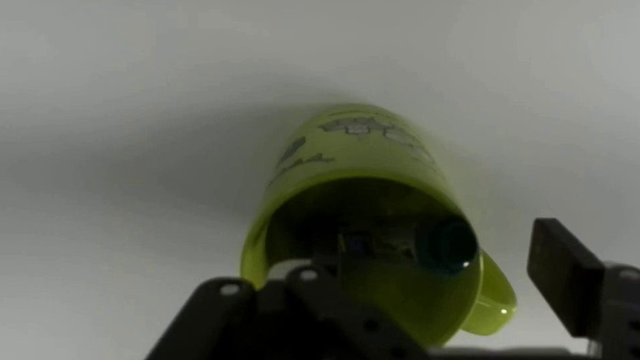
Operator: Which of the surface at (x=216, y=166) and the surface at (x=467, y=18) is at the greater distance from the camera?
Robot: surface at (x=216, y=166)
Operator: How much larger is the depth of the surface at (x=236, y=256) than that of the surface at (x=461, y=297)? Use inches. Digits only.
Robot: 4.2
Operator: Which of the surface at (x=184, y=267) and the surface at (x=199, y=58) is at the front, depth-wise?
Robot: surface at (x=199, y=58)
Operator: From the camera, how far is the surface at (x=97, y=305)? Use inches. Digits only.
Robot: 11.7
